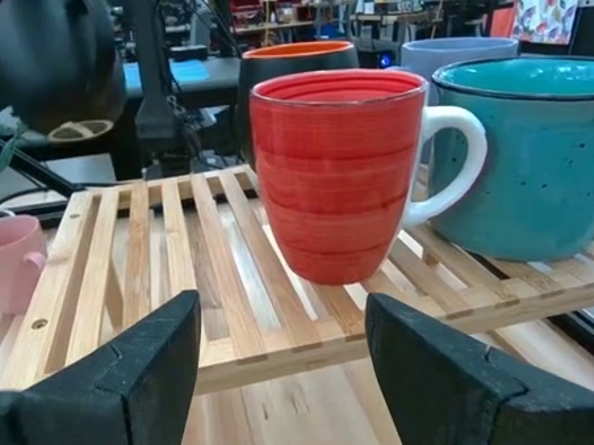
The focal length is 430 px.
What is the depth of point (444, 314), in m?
0.228
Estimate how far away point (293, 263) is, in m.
0.251
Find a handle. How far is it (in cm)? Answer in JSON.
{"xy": [440, 117], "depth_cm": 21.7}
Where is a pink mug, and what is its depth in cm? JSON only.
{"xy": [11, 265], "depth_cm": 53.2}
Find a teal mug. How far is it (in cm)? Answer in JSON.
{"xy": [563, 109], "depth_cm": 20.0}
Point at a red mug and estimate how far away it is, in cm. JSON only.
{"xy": [343, 122], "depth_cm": 18.7}
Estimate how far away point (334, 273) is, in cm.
24.2
